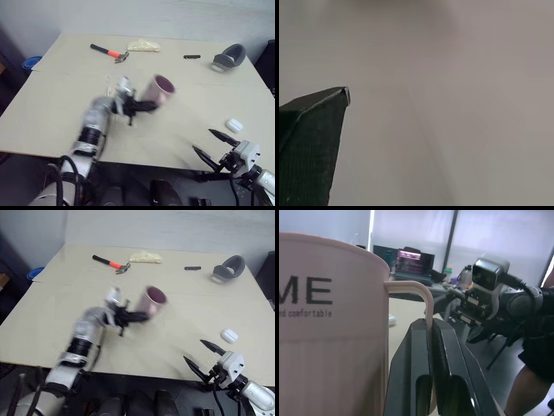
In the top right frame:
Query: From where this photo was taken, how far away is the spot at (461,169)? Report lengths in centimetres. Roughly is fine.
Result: 18 cm.
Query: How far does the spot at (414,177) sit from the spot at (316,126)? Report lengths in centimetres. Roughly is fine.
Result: Estimated: 10 cm.
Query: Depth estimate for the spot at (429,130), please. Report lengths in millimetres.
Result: It's 197 mm away.
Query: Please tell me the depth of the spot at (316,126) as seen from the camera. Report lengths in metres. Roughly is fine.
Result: Roughly 0.08 m.
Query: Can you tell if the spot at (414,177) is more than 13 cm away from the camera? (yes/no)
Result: yes
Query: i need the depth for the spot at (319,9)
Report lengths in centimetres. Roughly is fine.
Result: It's roughly 26 cm from the lens.
